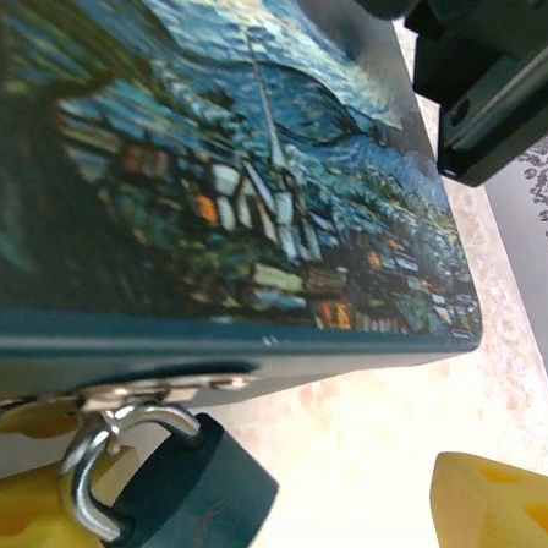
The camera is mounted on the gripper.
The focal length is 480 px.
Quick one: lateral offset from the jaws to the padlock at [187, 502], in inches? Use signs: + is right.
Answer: -0.6
